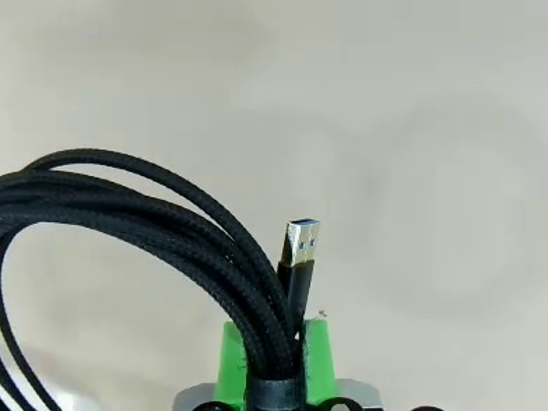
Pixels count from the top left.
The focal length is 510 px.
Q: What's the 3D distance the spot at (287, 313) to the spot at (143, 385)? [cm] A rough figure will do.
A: 28cm or so.
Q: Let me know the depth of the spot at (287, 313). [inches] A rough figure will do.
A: Close to 5in.
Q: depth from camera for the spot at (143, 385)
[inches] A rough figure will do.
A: Maybe 15in.
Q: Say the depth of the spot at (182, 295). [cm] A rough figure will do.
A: It's roughly 34cm from the lens.
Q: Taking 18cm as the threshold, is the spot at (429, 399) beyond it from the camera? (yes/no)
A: yes
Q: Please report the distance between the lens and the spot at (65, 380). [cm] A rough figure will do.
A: It's roughly 38cm from the lens.
